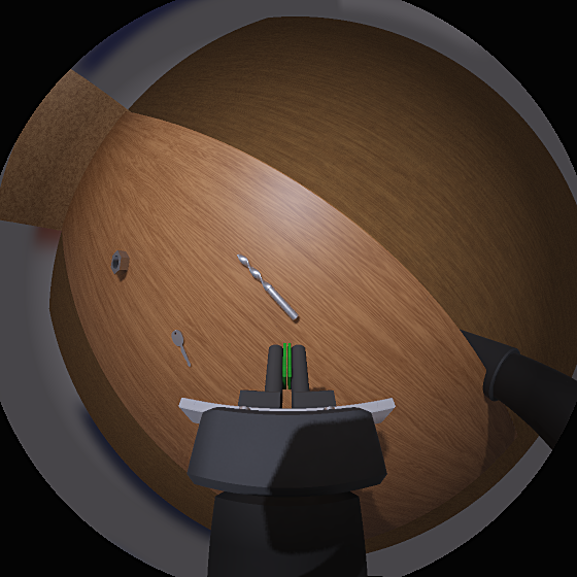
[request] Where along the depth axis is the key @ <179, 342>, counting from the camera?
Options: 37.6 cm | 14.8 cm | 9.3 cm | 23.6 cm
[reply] 23.6 cm
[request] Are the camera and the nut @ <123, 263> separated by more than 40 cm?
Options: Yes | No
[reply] No
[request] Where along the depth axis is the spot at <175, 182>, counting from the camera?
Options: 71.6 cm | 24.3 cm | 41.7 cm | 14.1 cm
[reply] 24.3 cm
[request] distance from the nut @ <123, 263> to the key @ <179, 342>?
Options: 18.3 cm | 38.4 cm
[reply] 18.3 cm
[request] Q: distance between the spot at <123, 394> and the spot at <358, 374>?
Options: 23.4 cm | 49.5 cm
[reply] 49.5 cm
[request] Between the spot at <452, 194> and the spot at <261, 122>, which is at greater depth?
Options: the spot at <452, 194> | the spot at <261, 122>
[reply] the spot at <261, 122>
